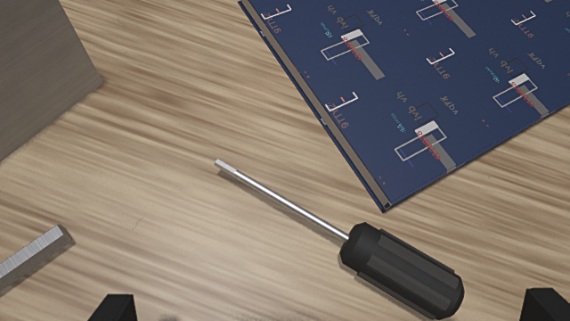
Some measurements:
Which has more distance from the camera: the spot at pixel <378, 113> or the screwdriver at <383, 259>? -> spot at pixel <378, 113>
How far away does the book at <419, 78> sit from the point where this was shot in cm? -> 19.6
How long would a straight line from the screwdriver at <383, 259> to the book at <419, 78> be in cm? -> 9.7
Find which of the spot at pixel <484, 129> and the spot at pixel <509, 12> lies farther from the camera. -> spot at pixel <509, 12>
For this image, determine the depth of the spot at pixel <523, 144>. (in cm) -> 20.1
